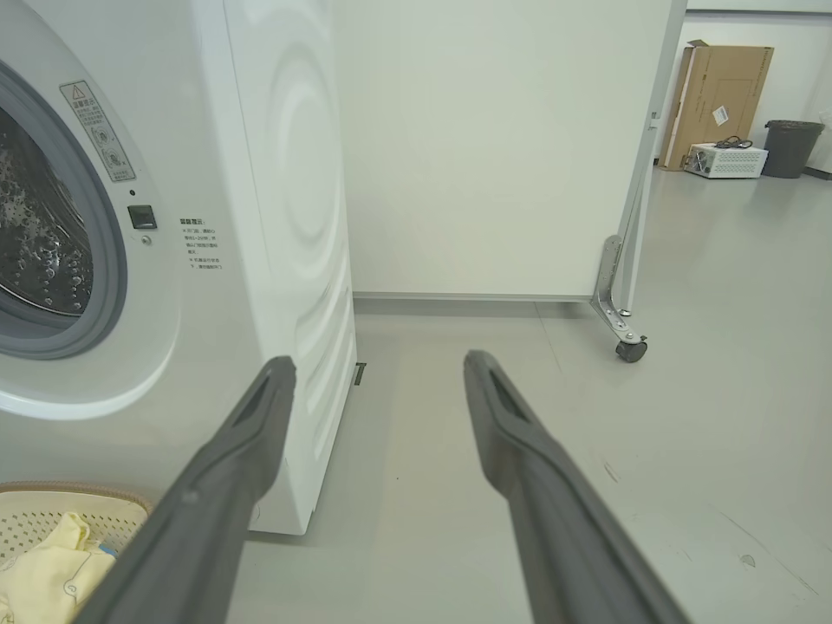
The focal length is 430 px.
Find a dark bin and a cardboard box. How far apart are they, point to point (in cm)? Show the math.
Dark bin: at (789, 147), depth ~ 238.2 cm
Cardboard box: at (720, 96), depth ~ 241.7 cm
Difference in the image plane ~ 49.1 cm
Depth difference = 241.7 - 238.2 = 3.5 cm
Straight-line distance = sqrt(difference in the image plane**2 + depth difference**2) = sqrt(49.1**2 + 3.5**2) = 49.2 cm
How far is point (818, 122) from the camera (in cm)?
243.8
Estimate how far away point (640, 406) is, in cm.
81.3
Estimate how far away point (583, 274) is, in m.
1.042
